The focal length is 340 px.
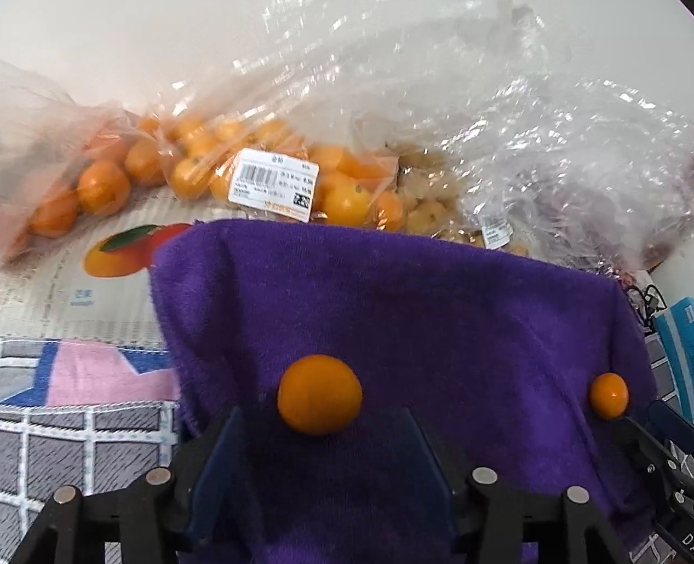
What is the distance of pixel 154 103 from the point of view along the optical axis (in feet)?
0.677

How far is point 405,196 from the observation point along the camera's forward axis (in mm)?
229

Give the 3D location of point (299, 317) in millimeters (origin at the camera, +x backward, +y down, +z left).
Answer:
(-168, 18, 24)

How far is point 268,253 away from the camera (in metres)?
0.163

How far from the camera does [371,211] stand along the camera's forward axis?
0.674ft

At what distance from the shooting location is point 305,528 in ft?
0.365

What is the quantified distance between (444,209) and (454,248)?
0.042m

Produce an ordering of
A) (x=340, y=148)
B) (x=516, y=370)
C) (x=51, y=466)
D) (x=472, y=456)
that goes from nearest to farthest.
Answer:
(x=51, y=466)
(x=472, y=456)
(x=516, y=370)
(x=340, y=148)

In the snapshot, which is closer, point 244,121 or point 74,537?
point 74,537

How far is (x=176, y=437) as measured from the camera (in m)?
0.121

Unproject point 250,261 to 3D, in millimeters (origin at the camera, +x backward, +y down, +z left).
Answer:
(-160, -11, 47)

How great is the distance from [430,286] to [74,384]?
0.663 ft

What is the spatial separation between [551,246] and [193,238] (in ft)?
0.802

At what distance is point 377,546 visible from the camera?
11.2 cm

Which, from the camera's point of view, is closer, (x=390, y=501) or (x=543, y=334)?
(x=390, y=501)

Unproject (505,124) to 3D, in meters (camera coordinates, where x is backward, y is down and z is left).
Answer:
(-0.200, -0.114, -0.112)

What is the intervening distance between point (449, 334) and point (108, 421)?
0.615ft

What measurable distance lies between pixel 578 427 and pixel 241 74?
1.024ft

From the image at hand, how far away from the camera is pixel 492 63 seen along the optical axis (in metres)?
0.190

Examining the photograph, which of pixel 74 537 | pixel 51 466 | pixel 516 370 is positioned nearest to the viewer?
pixel 74 537

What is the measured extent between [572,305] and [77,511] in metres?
0.305

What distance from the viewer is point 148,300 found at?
16.1cm

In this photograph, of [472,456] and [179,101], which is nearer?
[472,456]
